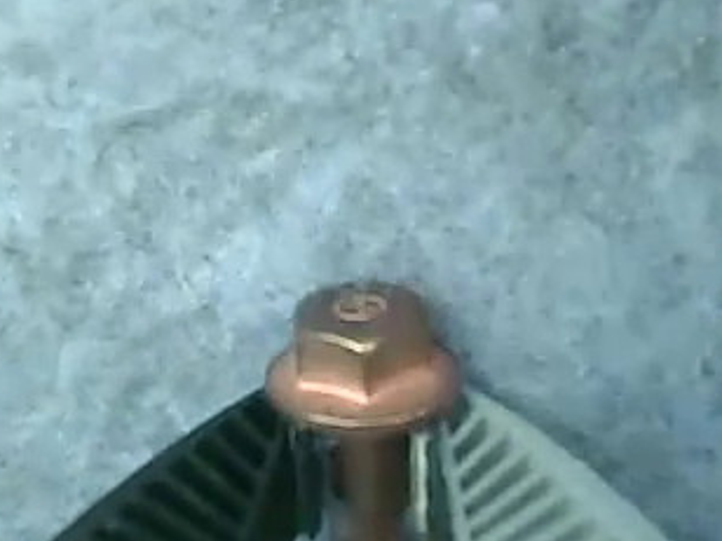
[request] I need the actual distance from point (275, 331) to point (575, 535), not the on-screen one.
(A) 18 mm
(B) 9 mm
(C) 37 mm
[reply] C
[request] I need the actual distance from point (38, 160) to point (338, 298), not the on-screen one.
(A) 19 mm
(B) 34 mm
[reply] B
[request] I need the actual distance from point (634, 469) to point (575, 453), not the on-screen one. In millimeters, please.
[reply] 7 mm.
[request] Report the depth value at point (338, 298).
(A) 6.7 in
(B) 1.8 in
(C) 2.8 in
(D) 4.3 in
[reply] D
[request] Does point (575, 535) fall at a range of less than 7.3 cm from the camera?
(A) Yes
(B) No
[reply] B
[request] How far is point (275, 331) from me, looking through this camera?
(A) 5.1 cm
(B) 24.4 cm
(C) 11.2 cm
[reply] C
